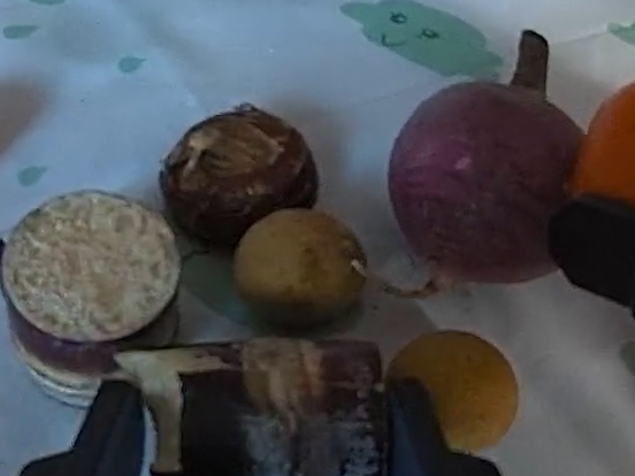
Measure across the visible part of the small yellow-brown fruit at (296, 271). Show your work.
True size: about 2.9 cm
Edge pixels: (232, 271), (365, 271)
Size in pixels = 365 - 232 = 133 px
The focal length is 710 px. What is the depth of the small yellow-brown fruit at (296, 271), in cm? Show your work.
Distance from the camera = focal length * true size / size in pixels = 710 * 2.9 / 133 = 15.5 cm
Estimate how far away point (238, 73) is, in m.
0.228
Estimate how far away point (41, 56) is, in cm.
23.4
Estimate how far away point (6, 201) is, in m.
0.188
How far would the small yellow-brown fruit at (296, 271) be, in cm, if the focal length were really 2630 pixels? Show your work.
Distance from the camera = focal length * true size / size in pixels = 2630 * 2.9 / 133 = 57.3 cm
